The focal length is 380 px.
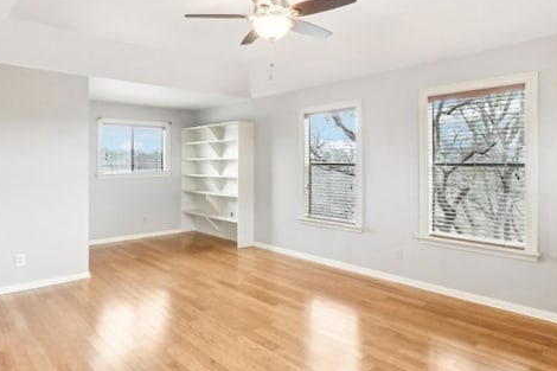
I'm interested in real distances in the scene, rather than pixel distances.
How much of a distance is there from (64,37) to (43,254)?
2328mm

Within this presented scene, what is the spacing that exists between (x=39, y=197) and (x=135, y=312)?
177 centimetres

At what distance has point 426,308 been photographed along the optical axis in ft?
12.0

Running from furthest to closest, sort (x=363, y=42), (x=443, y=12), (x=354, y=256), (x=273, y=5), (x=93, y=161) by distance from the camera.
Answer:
(x=93, y=161)
(x=354, y=256)
(x=363, y=42)
(x=443, y=12)
(x=273, y=5)

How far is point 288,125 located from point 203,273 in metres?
2.40

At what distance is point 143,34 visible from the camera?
12.2ft

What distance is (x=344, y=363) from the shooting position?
8.74 ft

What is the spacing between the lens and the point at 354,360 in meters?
2.69

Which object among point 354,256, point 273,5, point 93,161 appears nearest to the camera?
point 273,5

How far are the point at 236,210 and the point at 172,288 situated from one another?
2.36m

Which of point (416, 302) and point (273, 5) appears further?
point (416, 302)

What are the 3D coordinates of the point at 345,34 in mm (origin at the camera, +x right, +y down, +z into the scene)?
(690, -1561, 3924)

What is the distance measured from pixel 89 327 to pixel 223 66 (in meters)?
3.49

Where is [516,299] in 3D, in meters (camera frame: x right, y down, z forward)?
(2.14, 1.02, 3.56)

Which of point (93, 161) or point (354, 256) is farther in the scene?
point (93, 161)

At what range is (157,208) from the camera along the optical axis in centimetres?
700

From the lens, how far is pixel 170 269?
490 centimetres

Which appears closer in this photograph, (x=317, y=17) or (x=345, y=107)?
(x=317, y=17)

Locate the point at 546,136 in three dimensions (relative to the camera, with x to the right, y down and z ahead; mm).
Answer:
(2290, -420, 3329)

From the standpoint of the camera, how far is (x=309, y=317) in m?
3.44

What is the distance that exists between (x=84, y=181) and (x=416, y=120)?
12.6ft

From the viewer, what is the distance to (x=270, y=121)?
5.86 m

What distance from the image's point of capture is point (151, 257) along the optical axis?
547cm
